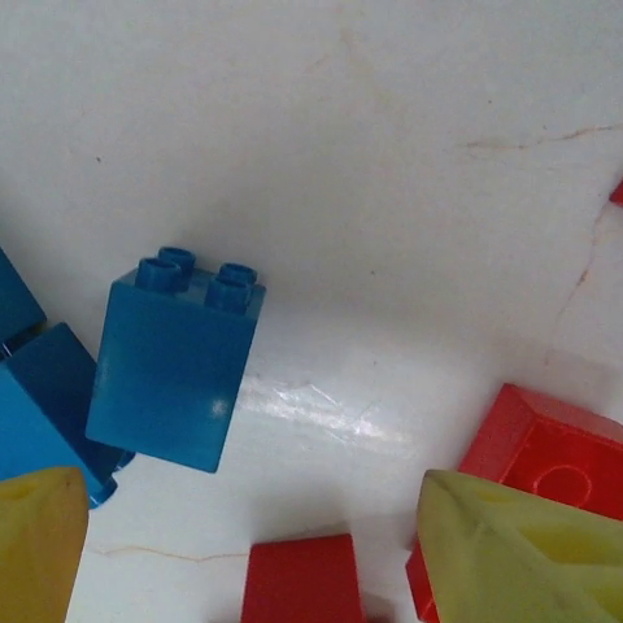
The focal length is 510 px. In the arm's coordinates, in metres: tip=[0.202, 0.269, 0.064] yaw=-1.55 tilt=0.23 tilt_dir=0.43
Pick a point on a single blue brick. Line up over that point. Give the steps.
Single blue brick: at (175, 371)
Where the gripper would land: (270, 386)
Error right in the image ≈ -0.020 m
Error up in the image ≈ 0.015 m
Image right, in the arm's axes = (cos(yaw), sin(yaw)) = (cos(-1.55), sin(-1.55)) = (0.021, -1.000)
Image up, in the arm's axes = (-sin(yaw), cos(yaw)) = (1.000, 0.021)
Move = error right · image right + error up · image up = -0.020 · (0.021, -1.000) + 0.015 · (1.000, 0.021) = (0.015, 0.020) m
New position = tip + move = (0.202, 0.269) + (0.015, 0.020) = (0.217, 0.289) m
Length of the move = √(0.015² + 0.020²) = 0.025 m
Lined up already (within 0.02 m)? 0.025 ≥ 0.02, so no
